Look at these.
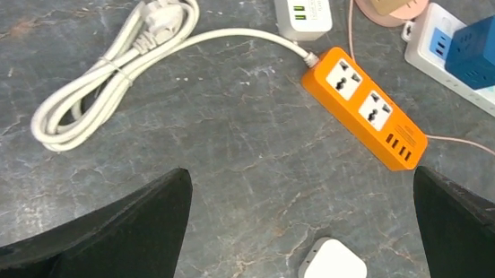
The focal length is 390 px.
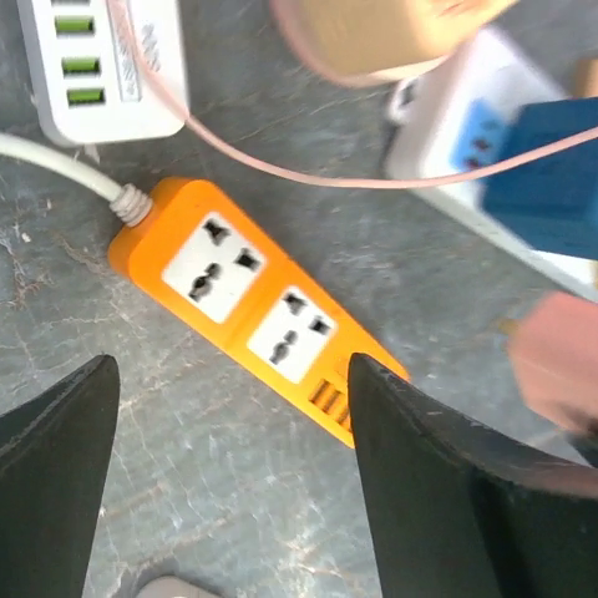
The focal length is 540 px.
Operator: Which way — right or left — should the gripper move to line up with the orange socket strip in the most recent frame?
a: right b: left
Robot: b
